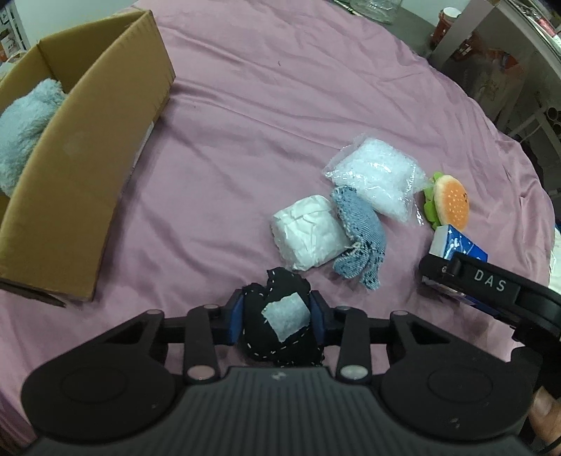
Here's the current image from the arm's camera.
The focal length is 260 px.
the surface at column 272, row 72 depth (from camera)	23.7 cm.
the surface at column 169, row 170 depth (from camera)	17.9 cm.
the surface at column 264, row 11 depth (from camera)	28.1 cm.
the surface at column 109, row 151 depth (from camera)	12.8 cm.
the surface at column 488, row 201 depth (from camera)	24.5 cm.
the surface at column 162, row 77 depth (from camera)	16.2 cm.
distance camera to the surface at column 453, row 266	13.5 cm.
